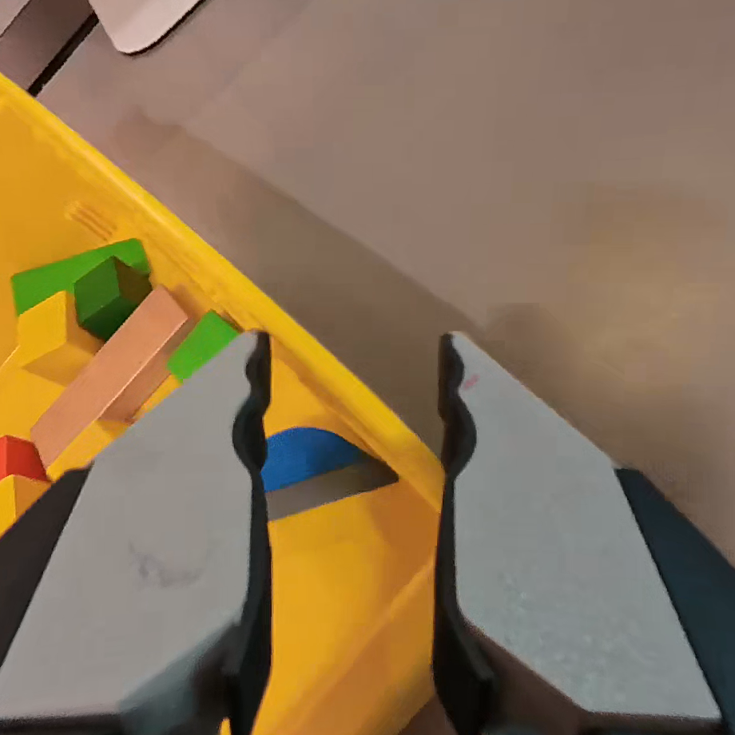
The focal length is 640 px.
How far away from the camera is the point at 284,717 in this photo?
0.637ft

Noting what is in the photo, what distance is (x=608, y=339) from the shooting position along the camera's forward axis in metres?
0.20

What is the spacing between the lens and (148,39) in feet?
1.30

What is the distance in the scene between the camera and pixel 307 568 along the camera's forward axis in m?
0.21
